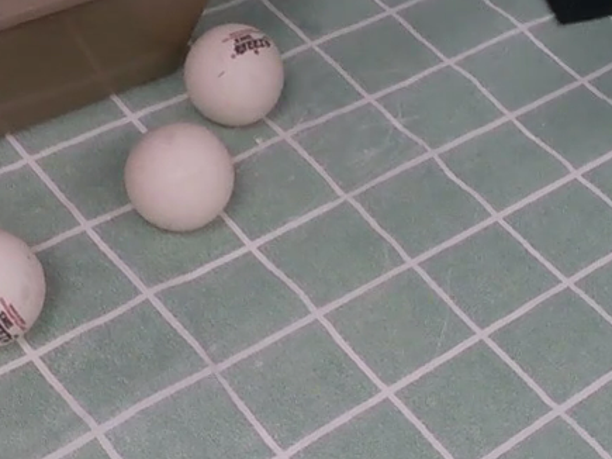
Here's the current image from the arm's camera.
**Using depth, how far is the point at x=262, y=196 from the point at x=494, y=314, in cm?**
10.1 centimetres

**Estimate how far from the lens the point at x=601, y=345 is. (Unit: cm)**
48.1 centimetres

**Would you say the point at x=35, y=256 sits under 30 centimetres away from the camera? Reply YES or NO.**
NO

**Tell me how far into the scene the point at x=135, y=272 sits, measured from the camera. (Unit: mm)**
461 millimetres

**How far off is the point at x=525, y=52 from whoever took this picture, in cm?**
59.6 centimetres

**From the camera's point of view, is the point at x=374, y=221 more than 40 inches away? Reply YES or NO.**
NO

